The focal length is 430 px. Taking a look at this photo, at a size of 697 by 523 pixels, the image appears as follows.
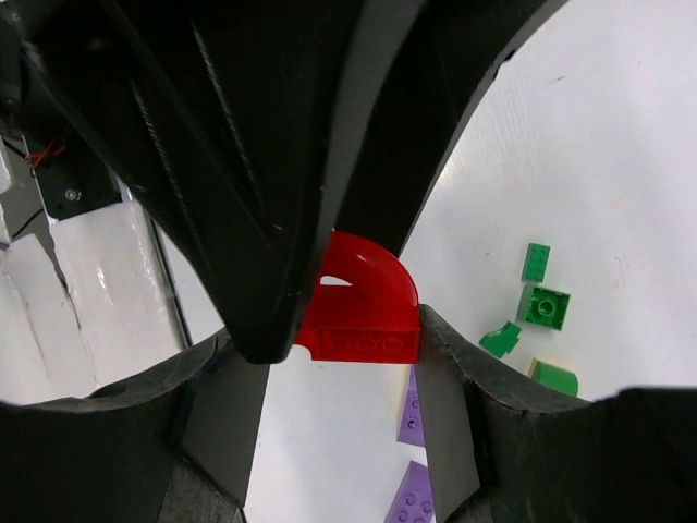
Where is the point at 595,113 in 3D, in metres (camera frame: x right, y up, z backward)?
(0.206, 0.125, -0.365)

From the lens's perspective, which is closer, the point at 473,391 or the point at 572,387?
the point at 473,391

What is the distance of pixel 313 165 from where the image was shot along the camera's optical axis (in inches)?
2.64

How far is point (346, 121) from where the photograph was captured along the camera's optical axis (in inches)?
2.59

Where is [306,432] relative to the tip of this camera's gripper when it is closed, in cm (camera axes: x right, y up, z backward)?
(-4.1, -14.0, -24.0)

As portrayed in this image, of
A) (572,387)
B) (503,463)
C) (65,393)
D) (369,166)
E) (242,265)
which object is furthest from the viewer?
(65,393)

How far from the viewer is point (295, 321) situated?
0.304ft

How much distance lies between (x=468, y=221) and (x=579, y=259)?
101 millimetres

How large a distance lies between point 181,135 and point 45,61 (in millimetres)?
22

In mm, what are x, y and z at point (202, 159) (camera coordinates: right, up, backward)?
(-28, 18, -77)

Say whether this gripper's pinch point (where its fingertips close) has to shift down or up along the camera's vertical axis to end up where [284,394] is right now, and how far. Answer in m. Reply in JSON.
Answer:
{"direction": "down", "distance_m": 0.106}

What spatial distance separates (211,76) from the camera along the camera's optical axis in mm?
66

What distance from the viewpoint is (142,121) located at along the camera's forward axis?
78 mm

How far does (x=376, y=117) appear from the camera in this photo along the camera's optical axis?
0.127m

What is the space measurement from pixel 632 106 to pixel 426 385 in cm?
36.6

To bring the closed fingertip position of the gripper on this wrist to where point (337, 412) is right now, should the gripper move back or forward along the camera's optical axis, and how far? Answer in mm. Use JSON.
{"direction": "forward", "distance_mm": 238}

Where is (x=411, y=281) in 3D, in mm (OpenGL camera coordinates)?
(16, -7, -127)

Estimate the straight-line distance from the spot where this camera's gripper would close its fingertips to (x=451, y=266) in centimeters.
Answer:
24.5

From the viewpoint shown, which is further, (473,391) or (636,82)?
(636,82)

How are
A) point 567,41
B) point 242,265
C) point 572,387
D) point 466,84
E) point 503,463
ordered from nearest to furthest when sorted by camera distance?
point 503,463 < point 242,265 < point 466,84 < point 572,387 < point 567,41

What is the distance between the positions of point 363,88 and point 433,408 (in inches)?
3.06

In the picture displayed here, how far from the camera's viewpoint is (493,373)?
0.282ft

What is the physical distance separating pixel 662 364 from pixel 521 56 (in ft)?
0.962

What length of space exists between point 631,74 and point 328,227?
401mm

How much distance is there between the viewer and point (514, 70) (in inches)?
14.60

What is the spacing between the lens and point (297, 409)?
390 mm

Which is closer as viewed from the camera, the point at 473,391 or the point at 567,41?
the point at 473,391
